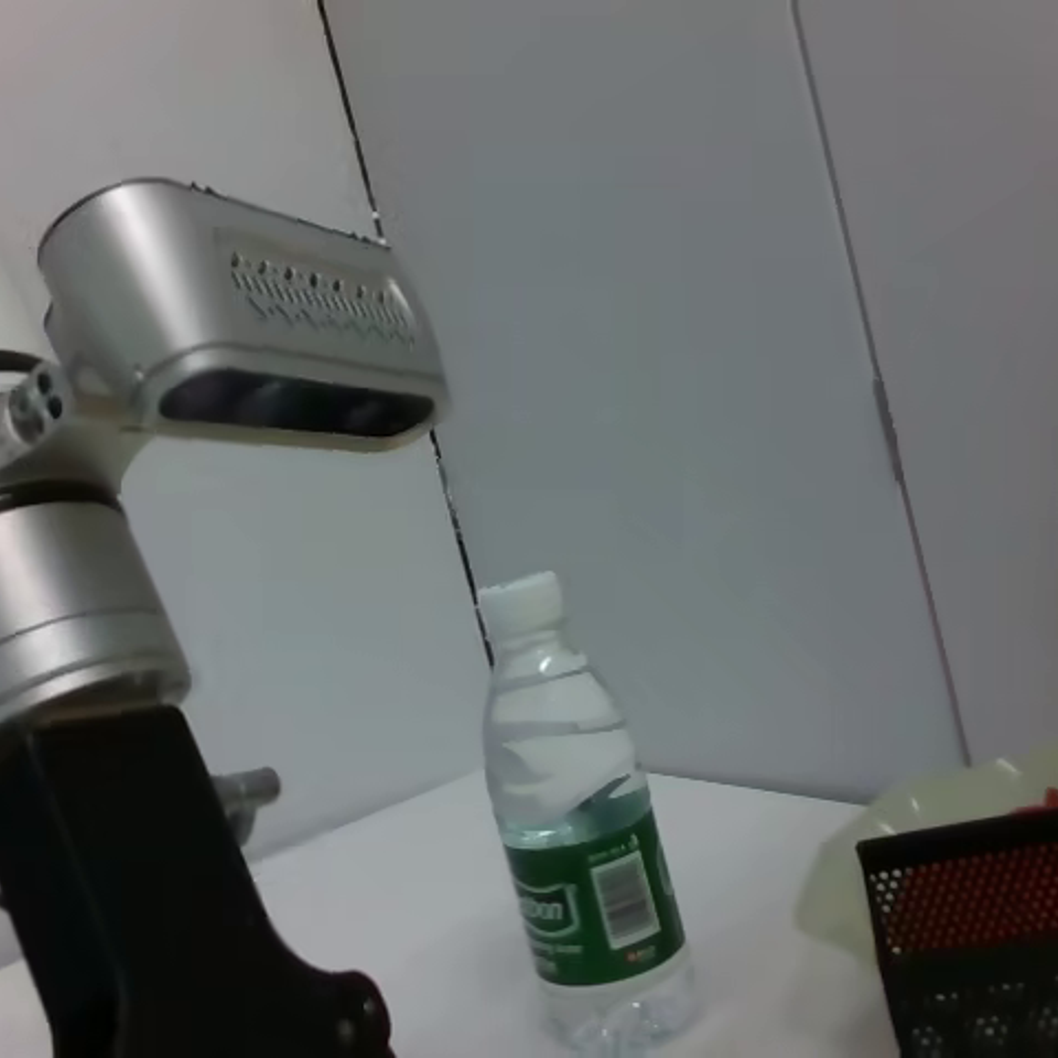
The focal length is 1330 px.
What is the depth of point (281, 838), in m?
0.895
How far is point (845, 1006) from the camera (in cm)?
49.2
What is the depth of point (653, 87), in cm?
68.4
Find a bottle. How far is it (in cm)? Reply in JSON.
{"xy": [583, 880], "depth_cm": 48.7}
